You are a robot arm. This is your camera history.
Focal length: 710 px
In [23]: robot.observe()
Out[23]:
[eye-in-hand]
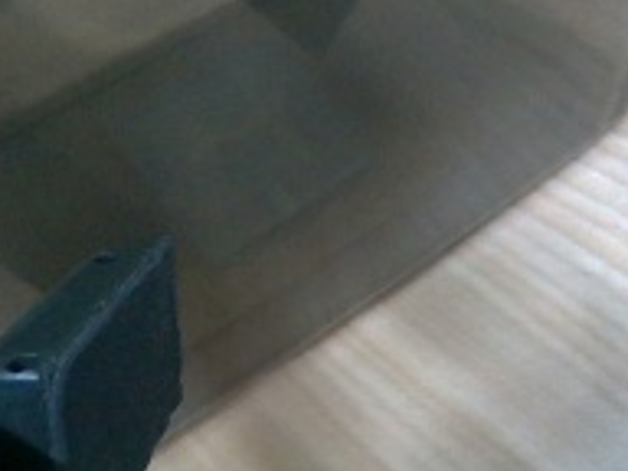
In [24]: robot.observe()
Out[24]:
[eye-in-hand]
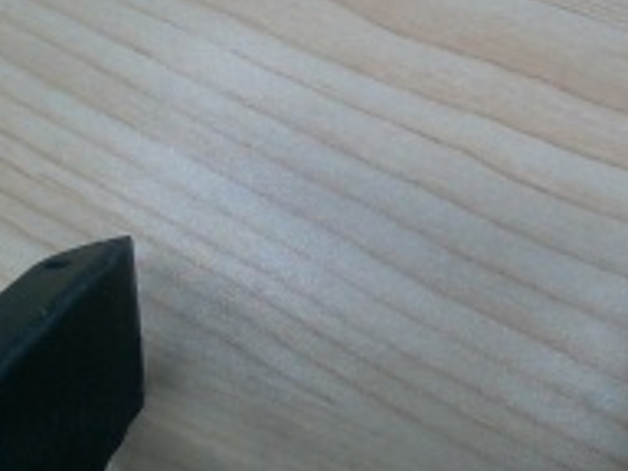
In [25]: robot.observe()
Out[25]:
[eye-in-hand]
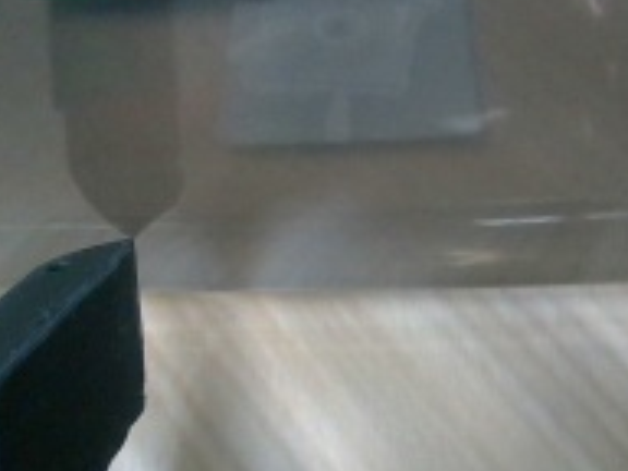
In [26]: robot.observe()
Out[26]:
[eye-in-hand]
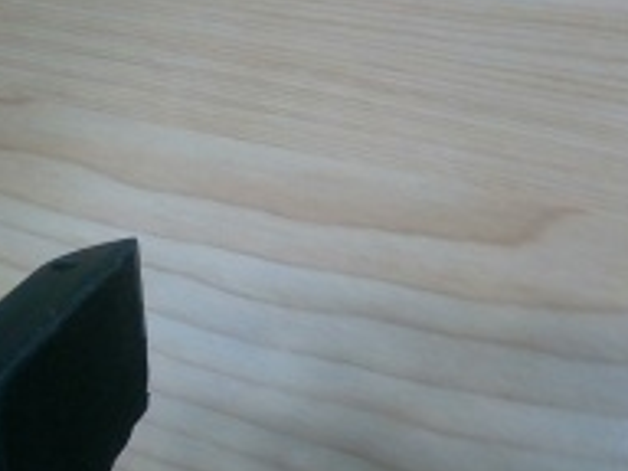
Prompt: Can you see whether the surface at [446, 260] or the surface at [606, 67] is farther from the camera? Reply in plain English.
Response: The surface at [606, 67] is further.

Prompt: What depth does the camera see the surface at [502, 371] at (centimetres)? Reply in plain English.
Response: I'd say 13.0 cm.

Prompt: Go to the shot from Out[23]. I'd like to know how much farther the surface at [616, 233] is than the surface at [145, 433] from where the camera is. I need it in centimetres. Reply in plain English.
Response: Roughly 6.9 cm farther from the camera.

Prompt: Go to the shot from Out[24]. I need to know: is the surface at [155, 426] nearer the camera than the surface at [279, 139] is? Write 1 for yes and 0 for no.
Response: 1

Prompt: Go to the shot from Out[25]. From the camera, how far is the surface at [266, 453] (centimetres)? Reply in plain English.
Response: 10.9 cm or so.

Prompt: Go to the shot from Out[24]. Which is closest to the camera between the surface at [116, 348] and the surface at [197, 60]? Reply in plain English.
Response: The surface at [116, 348] is closer.

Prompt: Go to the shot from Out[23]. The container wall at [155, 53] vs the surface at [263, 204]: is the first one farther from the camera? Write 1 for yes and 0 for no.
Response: 0

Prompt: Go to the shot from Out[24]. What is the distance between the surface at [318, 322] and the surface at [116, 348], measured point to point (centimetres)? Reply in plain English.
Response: About 3.2 cm.

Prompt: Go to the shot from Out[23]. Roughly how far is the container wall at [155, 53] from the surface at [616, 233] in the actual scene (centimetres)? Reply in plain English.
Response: About 10.8 cm apart.

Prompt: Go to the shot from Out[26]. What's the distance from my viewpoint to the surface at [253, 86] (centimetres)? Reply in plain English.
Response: It's about 18.1 cm away.

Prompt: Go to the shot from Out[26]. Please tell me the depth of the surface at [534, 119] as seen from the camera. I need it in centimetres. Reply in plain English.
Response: Roughly 16.7 cm from the viewpoint.

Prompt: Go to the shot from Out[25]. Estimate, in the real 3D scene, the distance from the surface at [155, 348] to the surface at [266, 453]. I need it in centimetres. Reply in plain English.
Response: 2.7 cm or so.

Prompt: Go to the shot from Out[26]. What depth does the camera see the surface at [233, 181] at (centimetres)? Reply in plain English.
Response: That's 16.3 cm.

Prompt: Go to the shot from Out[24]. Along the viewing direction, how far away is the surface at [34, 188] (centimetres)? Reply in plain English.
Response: Depth: 12.0 cm.

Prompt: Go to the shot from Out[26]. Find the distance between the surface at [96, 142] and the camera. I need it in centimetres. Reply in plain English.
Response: That's 17.4 cm.

